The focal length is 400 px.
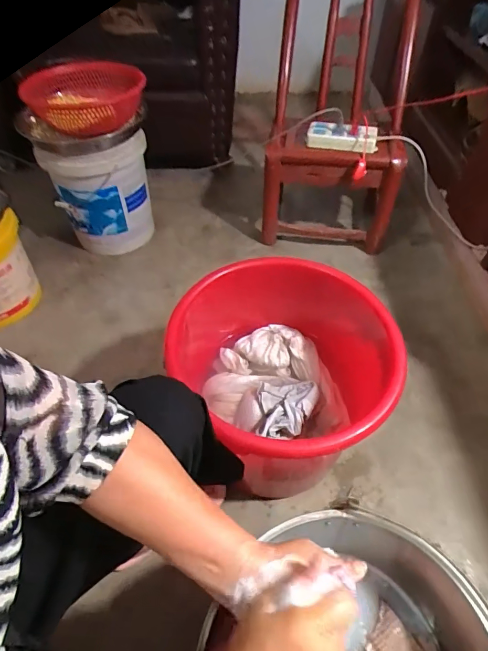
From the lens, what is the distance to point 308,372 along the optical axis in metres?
0.746

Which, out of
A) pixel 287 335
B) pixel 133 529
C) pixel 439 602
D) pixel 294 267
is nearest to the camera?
pixel 133 529

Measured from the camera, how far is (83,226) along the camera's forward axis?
1139 millimetres

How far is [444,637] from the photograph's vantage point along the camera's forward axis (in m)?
0.475

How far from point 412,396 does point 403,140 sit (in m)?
0.708

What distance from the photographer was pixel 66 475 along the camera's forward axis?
32.5 centimetres

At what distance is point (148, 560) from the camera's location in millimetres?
705

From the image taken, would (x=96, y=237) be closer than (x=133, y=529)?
No

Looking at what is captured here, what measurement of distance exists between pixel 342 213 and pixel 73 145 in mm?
909

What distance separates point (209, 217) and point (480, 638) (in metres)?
1.219

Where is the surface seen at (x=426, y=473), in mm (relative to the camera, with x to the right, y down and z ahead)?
(377, 306, 818)

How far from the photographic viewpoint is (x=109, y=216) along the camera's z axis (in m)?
1.101

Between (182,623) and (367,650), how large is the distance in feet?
1.256

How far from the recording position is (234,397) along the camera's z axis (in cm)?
72.8

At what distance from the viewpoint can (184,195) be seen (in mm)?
1430

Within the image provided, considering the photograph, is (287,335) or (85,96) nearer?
(287,335)

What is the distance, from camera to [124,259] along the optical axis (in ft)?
3.977

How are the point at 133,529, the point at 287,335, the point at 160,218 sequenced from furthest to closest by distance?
the point at 160,218 > the point at 287,335 > the point at 133,529

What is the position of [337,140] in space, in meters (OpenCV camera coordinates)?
(0.252, -0.497, 1.062)

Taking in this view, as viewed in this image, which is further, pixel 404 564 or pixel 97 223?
pixel 97 223

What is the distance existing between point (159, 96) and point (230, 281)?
0.863 metres

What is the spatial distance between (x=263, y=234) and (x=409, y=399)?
767 mm

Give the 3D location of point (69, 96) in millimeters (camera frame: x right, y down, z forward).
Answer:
(-442, -578, 1000)
